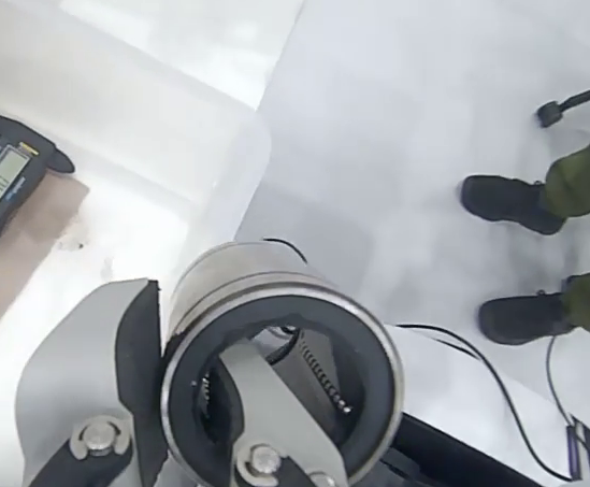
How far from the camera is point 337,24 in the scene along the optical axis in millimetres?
1444

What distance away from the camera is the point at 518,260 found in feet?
4.57

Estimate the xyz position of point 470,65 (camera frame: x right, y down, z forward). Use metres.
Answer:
(0.458, -0.466, 1.549)

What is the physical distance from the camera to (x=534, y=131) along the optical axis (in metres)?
1.55

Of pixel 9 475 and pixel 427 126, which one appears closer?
pixel 9 475

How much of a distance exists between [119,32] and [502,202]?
1.16m

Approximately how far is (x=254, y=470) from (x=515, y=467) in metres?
0.83

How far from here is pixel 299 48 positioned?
138.0cm

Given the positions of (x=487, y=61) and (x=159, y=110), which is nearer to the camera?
(x=159, y=110)

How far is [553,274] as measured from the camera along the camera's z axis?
1421 mm

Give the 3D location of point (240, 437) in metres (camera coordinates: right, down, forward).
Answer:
(-0.010, 0.038, 0.096)

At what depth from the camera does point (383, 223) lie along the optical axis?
1291mm

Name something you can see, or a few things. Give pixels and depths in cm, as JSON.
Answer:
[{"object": "bin", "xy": [67, 26], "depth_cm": 23.3}]

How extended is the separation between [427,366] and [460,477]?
7.63 inches

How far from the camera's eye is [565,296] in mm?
1242

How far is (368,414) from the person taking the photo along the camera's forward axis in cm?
12.6

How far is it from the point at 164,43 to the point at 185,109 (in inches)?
5.28

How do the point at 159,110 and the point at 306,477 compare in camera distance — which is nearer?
the point at 306,477
